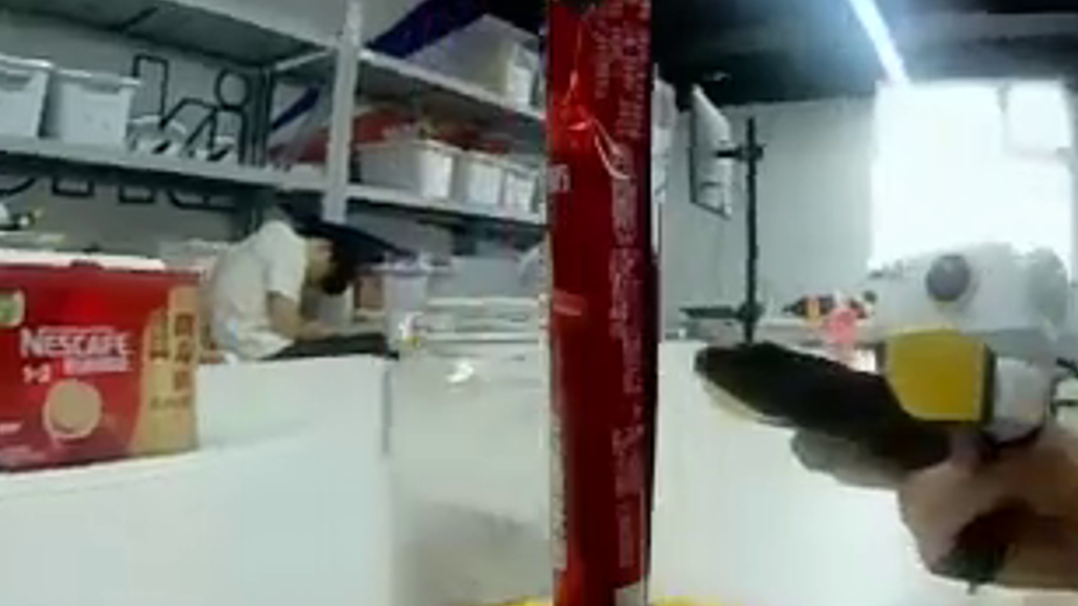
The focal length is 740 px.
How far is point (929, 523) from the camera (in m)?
0.273
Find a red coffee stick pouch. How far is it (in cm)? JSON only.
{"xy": [600, 5], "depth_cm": 8.5}
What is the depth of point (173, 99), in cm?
257.7
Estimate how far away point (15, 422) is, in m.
0.432
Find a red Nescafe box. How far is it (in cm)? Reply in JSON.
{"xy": [71, 355], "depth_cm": 48.3}
